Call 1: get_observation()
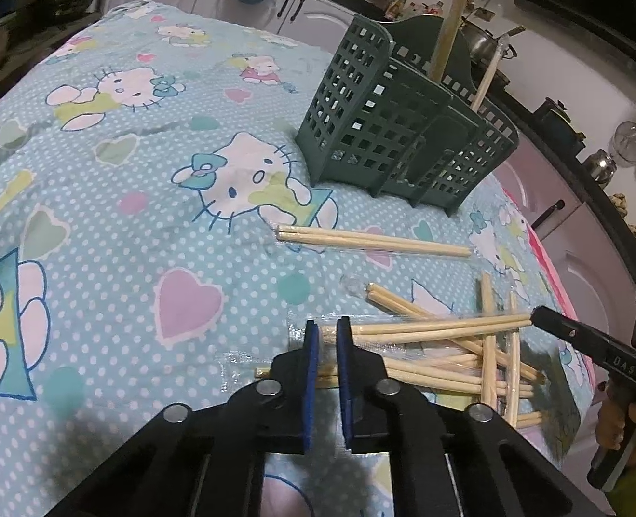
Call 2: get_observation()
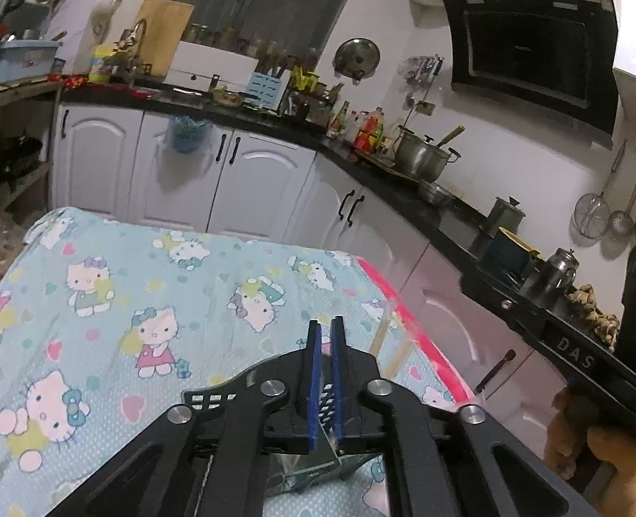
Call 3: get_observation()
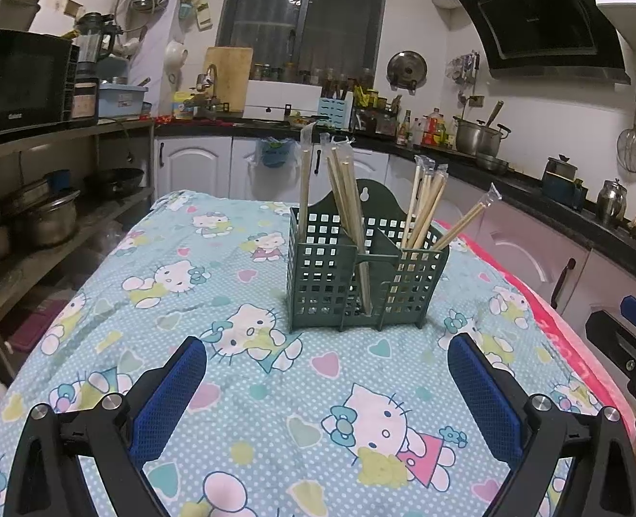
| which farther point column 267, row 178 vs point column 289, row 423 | Point column 267, row 178 |
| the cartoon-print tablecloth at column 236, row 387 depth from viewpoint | 0.241 m |
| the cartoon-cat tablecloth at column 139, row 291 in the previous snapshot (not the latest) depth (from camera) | 0.393 m |
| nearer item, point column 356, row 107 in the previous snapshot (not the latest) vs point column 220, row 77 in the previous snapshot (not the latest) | Point column 220, row 77 in the previous snapshot (not the latest) |
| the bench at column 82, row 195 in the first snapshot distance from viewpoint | 0.119 m |
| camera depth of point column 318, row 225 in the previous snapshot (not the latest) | 1.282 m |
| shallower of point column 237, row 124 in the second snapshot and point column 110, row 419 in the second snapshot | Point column 110, row 419 in the second snapshot |
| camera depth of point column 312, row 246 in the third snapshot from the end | 0.172 m |
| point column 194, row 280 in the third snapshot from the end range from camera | 0.126 m |
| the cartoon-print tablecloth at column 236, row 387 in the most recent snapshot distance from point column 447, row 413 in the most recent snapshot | 0.198 m |
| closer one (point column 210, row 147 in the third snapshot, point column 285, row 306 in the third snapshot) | Point column 285, row 306 in the third snapshot |
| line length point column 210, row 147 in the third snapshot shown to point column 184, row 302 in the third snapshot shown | 1.237 m |
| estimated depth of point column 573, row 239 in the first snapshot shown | 0.455 m |
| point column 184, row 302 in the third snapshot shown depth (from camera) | 0.341 m |
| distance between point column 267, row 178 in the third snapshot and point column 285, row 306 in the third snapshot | 1.213 m |
